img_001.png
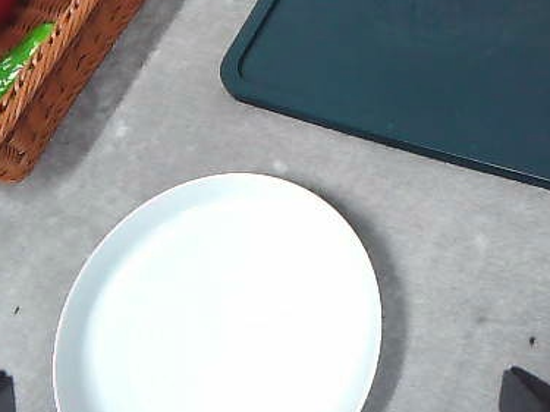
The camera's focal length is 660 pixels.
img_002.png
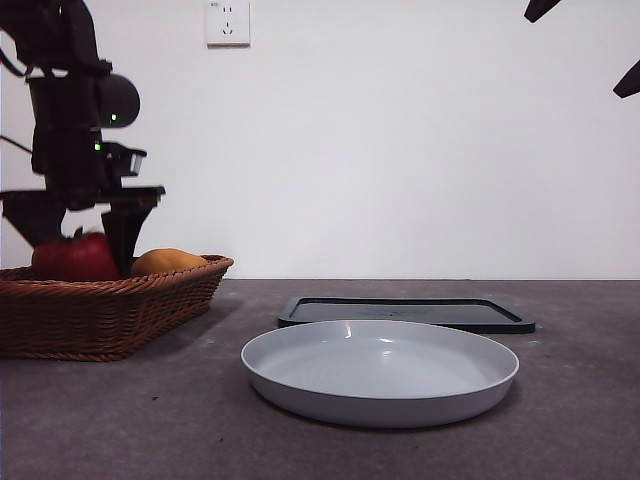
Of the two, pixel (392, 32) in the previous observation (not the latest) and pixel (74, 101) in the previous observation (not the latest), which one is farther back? Seen from the camera, of pixel (392, 32) in the previous observation (not the latest) and pixel (74, 101) in the previous observation (not the latest) the further one is pixel (74, 101) in the previous observation (not the latest).
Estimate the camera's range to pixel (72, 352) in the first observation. In camera coordinates, pixel (72, 352) in the first observation has a depth of 36.8 cm.
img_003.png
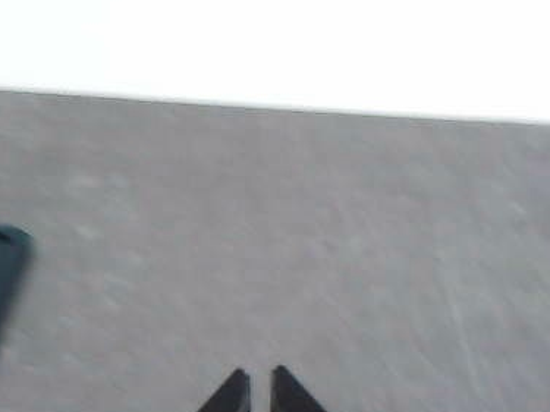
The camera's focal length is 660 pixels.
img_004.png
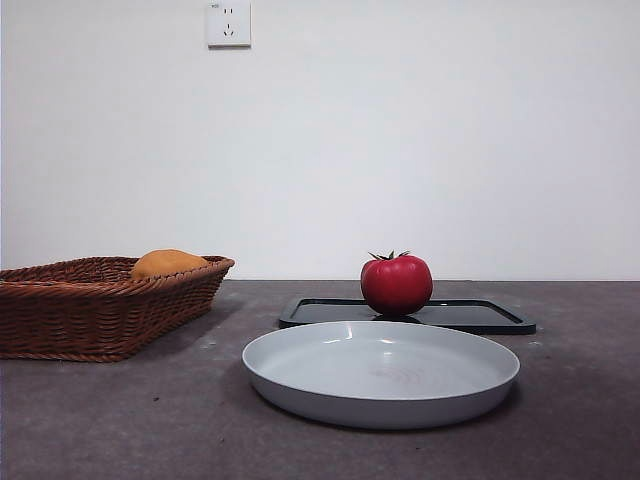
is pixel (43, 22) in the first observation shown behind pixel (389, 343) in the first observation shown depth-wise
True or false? True
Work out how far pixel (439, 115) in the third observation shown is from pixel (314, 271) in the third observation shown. Pixel (439, 115) in the third observation shown and pixel (314, 271) in the third observation shown are 38.1 cm apart.
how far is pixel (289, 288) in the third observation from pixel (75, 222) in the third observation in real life The straight-line distance between pixel (75, 222) in the third observation and pixel (289, 288) in the third observation is 17.5 cm.
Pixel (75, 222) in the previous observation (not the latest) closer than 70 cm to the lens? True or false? True
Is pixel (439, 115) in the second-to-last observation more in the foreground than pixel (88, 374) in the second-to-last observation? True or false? False
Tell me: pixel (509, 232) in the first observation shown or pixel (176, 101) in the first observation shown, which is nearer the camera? Comparing pixel (509, 232) in the first observation shown with pixel (176, 101) in the first observation shown, the nearer to the camera is pixel (509, 232) in the first observation shown.
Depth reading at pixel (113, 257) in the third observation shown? The z-distance from the camera to pixel (113, 257) in the third observation shown is 47.4 cm.
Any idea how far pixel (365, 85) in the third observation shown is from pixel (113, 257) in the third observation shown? The distance from pixel (365, 85) in the third observation shown to pixel (113, 257) in the third observation shown is 40.6 cm.
